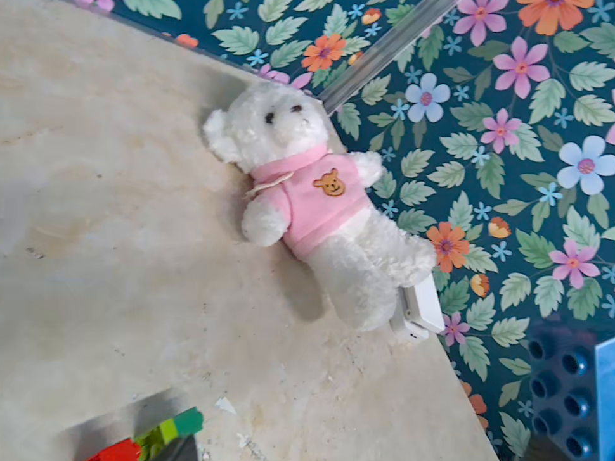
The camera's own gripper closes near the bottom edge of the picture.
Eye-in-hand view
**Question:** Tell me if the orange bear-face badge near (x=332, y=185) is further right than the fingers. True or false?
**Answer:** False.

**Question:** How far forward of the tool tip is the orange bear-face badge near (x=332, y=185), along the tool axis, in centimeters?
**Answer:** 40.1 cm.

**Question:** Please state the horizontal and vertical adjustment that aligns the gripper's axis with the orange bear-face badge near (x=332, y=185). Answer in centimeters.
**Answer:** 4.2 cm left / 10.9 cm down.

